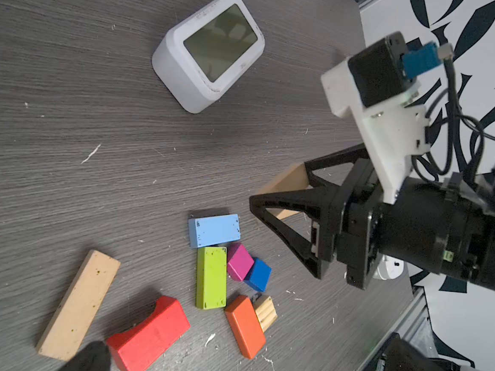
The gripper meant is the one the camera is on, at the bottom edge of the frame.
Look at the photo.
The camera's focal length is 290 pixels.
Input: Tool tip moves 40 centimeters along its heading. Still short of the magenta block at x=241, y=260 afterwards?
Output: No.
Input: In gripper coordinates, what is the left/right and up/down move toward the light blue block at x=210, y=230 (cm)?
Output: You'd move 3.3 centimeters left and 8.3 centimeters down.
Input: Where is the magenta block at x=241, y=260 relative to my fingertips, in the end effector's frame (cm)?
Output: Shift 0.1 centimeters right, 12.6 centimeters down and 20.5 centimeters forward.
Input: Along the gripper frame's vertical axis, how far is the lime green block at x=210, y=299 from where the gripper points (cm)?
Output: Move 13.8 centimeters down.
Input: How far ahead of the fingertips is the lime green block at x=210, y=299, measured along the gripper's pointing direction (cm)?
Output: That'd be 16.1 centimeters.
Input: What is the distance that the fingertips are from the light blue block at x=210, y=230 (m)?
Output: 0.219 meters in a straight line.
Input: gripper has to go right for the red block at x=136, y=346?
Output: No.
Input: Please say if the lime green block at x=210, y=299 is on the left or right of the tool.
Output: I'd say left.
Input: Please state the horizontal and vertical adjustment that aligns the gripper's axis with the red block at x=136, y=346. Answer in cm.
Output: The alignment correction needed for the red block at x=136, y=346 in the end effector's frame is 8.5 centimeters left and 11.7 centimeters down.
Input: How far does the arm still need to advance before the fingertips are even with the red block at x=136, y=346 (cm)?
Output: It's 9.4 centimeters.
